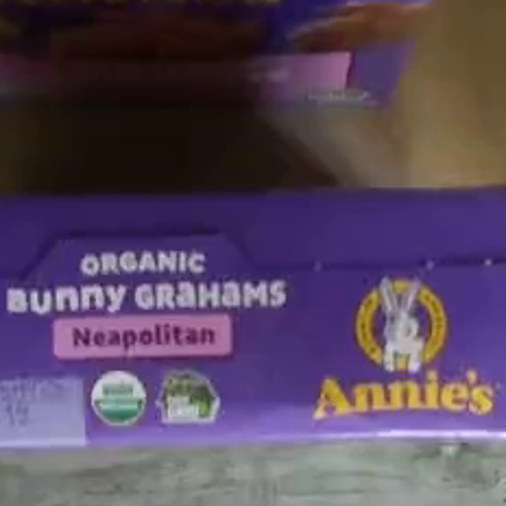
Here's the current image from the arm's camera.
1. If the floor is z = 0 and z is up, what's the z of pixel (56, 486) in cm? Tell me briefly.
Its height is 0 centimetres.
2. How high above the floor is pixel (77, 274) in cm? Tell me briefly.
Its height is 28 centimetres.
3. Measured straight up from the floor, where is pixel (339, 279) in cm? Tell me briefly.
Its height is 27 centimetres.
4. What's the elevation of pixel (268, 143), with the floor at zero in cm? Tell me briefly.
It's 7 centimetres up.
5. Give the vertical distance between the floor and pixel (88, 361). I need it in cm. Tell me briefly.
It's 27 centimetres up.
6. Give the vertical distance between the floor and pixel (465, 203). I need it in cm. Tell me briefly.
It's 27 centimetres up.
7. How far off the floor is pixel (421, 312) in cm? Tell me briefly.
Its height is 27 centimetres.
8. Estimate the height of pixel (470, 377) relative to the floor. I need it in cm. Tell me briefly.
Its height is 27 centimetres.
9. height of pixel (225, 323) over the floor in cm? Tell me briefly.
It's 27 centimetres up.
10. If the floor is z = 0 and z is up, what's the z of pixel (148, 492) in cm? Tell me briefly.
Its height is 0 centimetres.
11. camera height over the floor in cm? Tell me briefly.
It's 50 centimetres up.
